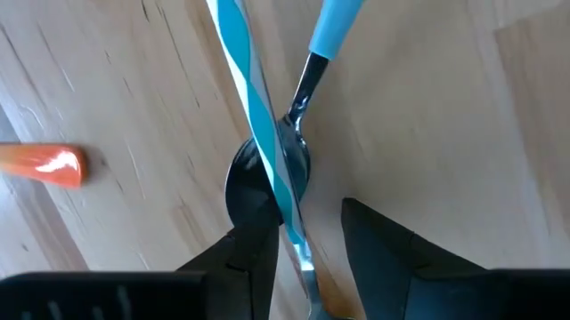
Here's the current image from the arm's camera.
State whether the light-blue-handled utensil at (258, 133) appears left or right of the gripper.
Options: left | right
left
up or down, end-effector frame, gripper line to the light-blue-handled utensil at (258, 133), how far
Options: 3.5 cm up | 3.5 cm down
3.5 cm up
